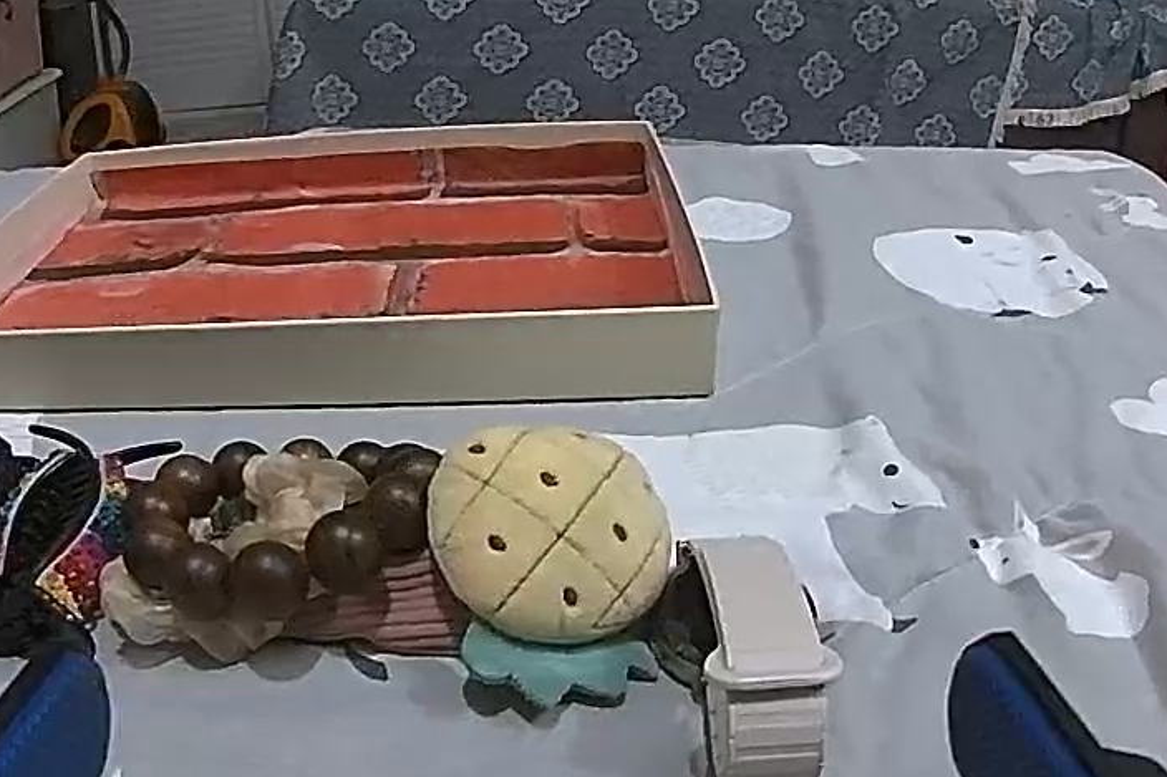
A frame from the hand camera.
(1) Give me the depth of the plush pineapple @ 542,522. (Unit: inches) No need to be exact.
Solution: Approx. 9in.
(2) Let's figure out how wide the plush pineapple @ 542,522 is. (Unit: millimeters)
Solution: Approx. 59mm.
